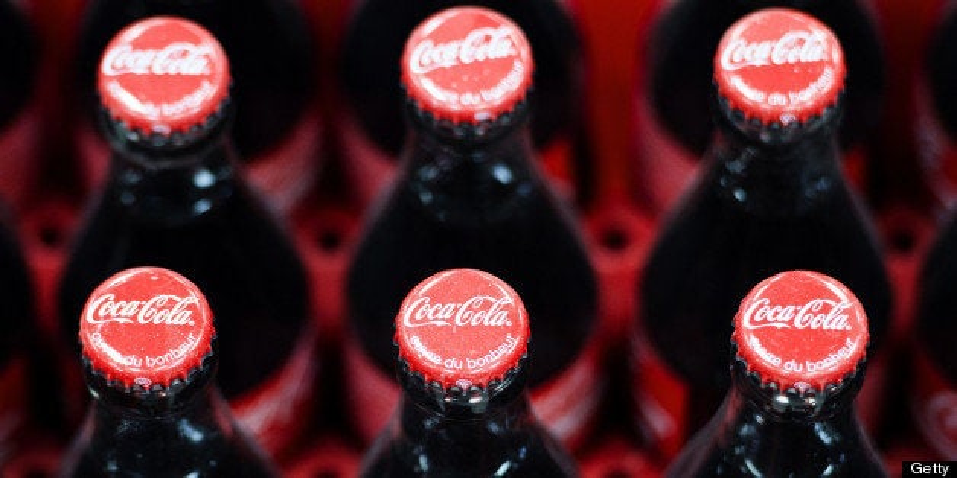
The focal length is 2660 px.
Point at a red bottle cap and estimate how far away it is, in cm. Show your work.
Location: (467, 64)
Edge pixels: (403, 66), (534, 63)
Apparent size = √((534 − 403)² + (66 − 63)²) = 131 px
Real size ≈ 3.2 cm
Distance = focal length × real size ÷ apparent size = 2660 × 3.2 ÷ 131 = 65.0 cm
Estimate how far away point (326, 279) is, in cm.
77.3
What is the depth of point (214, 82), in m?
0.653
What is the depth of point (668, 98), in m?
0.769
